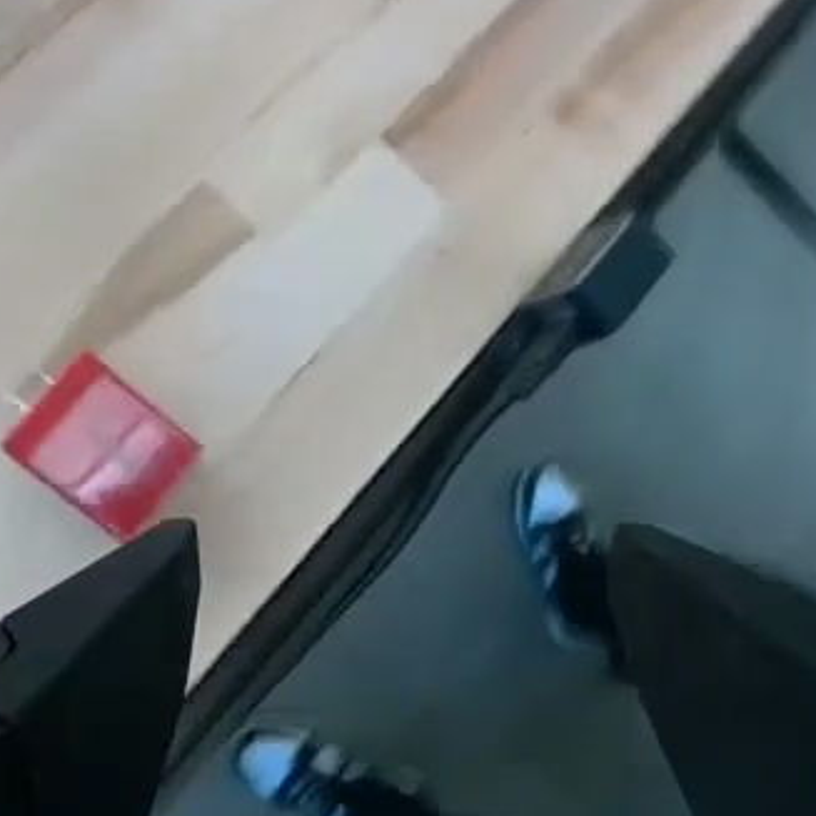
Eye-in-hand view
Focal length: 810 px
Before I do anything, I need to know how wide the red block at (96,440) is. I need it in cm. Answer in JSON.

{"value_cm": 5.5}

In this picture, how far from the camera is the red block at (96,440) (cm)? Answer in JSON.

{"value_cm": 28.4}

